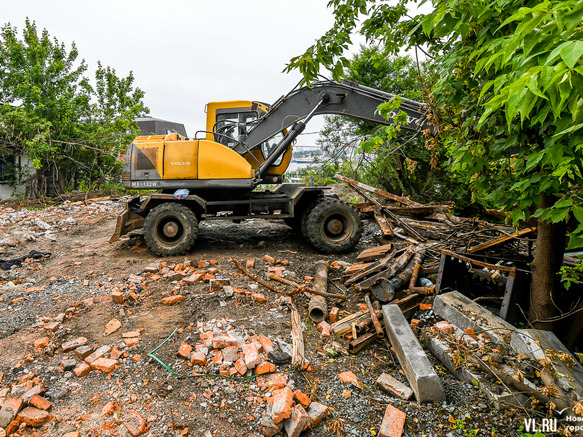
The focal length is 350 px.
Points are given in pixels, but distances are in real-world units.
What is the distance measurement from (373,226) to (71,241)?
24.0 feet

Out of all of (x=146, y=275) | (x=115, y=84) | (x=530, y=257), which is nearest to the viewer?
(x=530, y=257)

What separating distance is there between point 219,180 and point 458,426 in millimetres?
5382

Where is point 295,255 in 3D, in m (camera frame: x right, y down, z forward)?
(0.07, 0.73, 6.85)

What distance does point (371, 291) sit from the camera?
4772 mm

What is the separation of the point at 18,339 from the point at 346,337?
3593 mm

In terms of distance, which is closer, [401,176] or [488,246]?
[488,246]

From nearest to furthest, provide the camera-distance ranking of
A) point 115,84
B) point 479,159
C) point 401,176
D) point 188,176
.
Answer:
point 479,159 < point 188,176 < point 401,176 < point 115,84

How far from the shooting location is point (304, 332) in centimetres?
402

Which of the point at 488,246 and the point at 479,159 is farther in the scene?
the point at 488,246

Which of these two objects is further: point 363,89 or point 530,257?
point 363,89

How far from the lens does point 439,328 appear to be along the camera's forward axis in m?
3.83

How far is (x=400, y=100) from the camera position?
11.3ft

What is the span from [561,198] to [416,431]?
1.95 m

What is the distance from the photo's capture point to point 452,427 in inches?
108

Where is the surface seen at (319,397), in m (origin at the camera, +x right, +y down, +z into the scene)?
(0.24, 1.53, 3.01)

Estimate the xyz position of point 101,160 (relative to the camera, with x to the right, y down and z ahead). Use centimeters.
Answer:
(-853, -258, 1553)

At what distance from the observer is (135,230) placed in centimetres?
874

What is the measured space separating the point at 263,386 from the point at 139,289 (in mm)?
2795

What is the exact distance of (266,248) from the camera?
731 centimetres

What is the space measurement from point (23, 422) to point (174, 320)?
1.69 meters

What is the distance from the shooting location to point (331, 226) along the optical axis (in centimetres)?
706

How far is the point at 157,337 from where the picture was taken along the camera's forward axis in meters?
3.73
